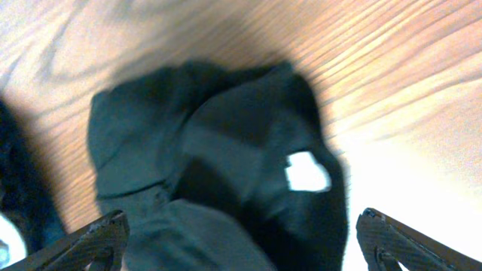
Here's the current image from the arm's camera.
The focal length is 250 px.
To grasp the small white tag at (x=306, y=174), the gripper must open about 3.8 cm.
